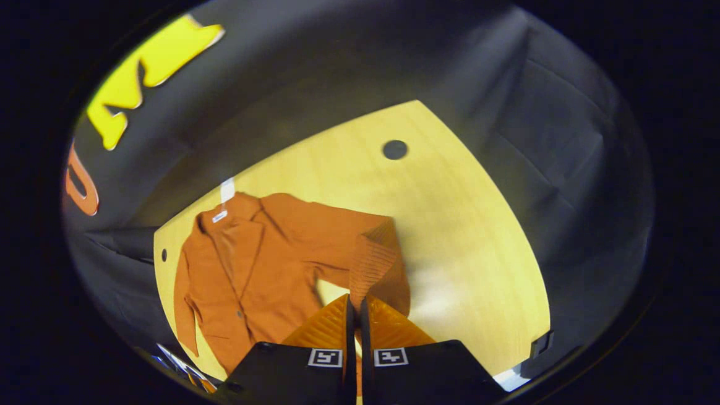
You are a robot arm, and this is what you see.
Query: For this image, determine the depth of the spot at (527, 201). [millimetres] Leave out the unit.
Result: 470
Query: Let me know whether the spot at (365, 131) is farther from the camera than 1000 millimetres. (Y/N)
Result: N.
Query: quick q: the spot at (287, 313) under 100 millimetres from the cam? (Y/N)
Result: N.
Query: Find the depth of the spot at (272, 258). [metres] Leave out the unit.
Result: 0.321
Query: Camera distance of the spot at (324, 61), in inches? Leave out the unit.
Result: 9.7
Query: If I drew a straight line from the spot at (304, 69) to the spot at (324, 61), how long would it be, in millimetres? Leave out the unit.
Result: 37
